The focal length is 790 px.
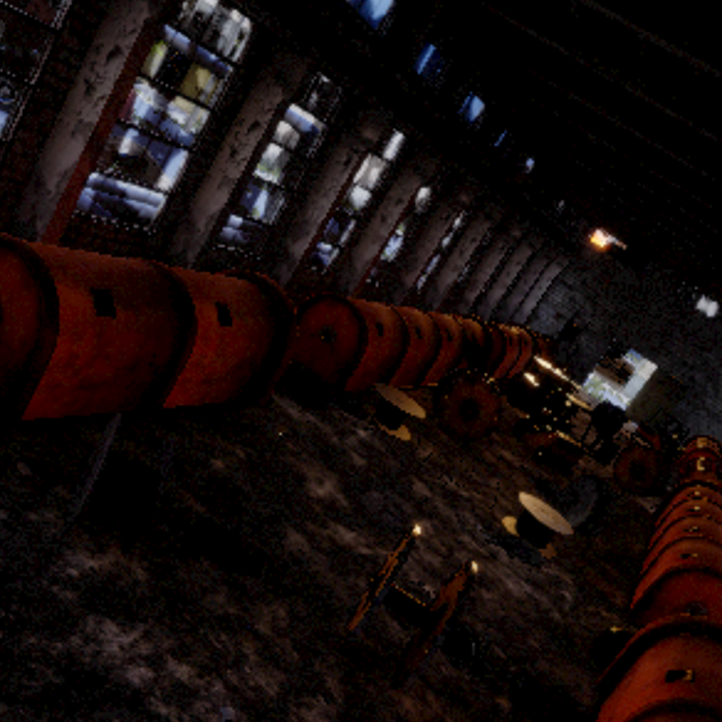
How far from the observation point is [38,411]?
11.3 meters

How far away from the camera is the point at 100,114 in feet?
47.4

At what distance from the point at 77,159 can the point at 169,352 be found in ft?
13.7

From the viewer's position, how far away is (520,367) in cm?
3837

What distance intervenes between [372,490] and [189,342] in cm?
508

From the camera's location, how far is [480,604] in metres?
13.9

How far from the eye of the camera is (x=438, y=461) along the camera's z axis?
2034 cm

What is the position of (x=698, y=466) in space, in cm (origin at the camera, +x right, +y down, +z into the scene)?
(1477, 466, 3341)

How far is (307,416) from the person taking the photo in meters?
17.9

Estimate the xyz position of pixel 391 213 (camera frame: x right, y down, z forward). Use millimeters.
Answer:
(1085, -4781, 26745)

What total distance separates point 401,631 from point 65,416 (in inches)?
232

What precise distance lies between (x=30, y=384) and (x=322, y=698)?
18.3 feet

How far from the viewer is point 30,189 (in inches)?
594

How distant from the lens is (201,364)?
14.1 m

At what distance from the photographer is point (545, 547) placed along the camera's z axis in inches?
730

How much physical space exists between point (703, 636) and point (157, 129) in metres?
44.1

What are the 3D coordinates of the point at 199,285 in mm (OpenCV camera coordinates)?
(-2764, -1243, 14036)
